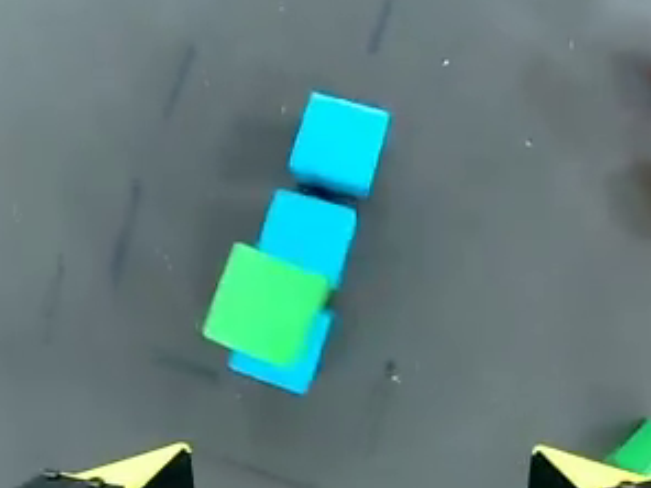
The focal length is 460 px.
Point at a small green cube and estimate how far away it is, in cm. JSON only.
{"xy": [267, 304], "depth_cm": 13.4}
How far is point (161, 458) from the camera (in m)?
0.091
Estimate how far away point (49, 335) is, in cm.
19.0
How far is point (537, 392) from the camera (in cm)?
19.4
